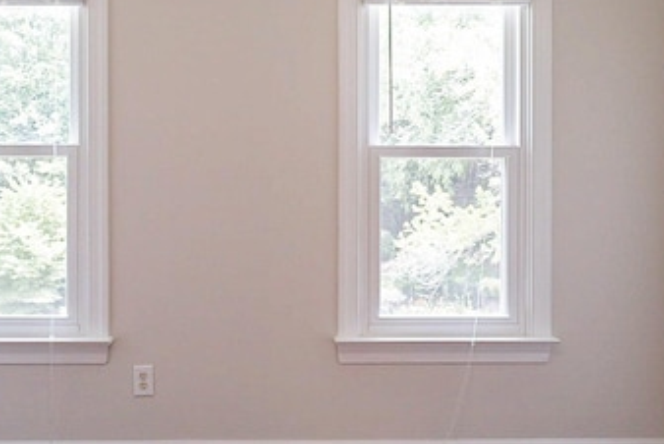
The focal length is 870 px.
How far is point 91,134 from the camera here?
11.0ft

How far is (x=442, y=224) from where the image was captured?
3569 mm

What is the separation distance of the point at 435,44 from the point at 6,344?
6.87ft

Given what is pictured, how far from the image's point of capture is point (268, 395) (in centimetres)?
348

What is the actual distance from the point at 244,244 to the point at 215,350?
1.44ft

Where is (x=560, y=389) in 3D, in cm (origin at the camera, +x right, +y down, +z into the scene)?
(92, 68, 362)

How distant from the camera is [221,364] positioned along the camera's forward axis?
3.46 meters

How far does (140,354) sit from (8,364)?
1.72ft

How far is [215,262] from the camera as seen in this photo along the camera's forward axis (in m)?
3.44

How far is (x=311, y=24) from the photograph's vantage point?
136 inches

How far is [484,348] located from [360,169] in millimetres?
872

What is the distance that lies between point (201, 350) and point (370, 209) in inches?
34.7

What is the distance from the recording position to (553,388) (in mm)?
3614

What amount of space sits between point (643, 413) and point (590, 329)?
1.33ft

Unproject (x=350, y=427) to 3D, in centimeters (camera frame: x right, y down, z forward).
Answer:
(7, 82, 352)

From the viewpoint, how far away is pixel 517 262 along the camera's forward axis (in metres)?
3.59

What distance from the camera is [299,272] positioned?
3.48 meters

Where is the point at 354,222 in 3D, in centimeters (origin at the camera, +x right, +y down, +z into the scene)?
(9, 0, 348)
